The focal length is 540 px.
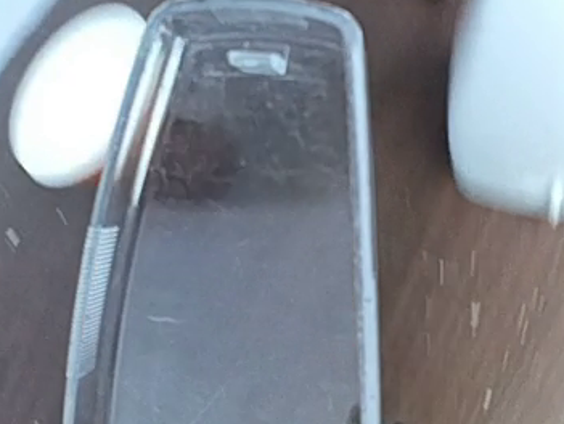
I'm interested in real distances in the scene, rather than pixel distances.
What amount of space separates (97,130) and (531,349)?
30.2cm

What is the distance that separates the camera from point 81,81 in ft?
1.167

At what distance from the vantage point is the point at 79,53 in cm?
34.9

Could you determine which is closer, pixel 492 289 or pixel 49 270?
pixel 492 289

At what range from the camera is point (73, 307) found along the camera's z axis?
34.0 centimetres

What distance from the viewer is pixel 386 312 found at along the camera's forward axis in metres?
0.257

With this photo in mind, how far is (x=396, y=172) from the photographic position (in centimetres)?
28.1

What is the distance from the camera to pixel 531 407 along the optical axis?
214 mm

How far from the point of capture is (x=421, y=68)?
0.297 metres

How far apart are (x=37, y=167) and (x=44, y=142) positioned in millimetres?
29

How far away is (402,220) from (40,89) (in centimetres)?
26.0

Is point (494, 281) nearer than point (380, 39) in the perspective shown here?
Yes

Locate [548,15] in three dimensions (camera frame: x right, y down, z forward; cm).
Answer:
(8.0, -6.0, 14.3)

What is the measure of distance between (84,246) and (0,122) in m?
0.192

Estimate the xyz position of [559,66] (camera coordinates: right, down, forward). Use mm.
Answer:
(93, -49, 161)

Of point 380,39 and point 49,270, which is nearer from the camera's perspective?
point 380,39

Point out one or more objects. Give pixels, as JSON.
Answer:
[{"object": "clear wedge cover", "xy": [240, 289]}]

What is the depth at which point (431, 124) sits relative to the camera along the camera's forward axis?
0.926 ft
